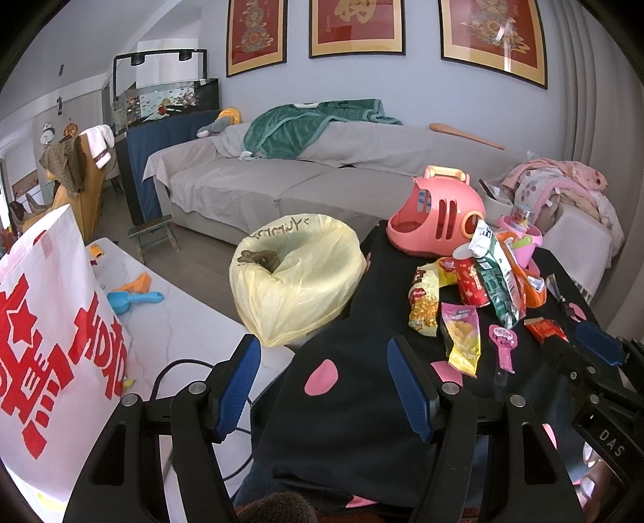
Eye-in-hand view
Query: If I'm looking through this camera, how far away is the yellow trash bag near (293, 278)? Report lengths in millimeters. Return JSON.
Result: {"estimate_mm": 350}
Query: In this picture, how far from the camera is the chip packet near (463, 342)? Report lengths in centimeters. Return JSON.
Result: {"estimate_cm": 27.3}
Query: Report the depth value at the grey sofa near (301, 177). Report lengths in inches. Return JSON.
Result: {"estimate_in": 46.3}
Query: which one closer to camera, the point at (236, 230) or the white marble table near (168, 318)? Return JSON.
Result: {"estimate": "white marble table near (168, 318)"}
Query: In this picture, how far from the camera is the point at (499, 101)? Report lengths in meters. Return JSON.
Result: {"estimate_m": 0.885}
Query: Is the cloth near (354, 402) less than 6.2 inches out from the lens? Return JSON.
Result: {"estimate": false}
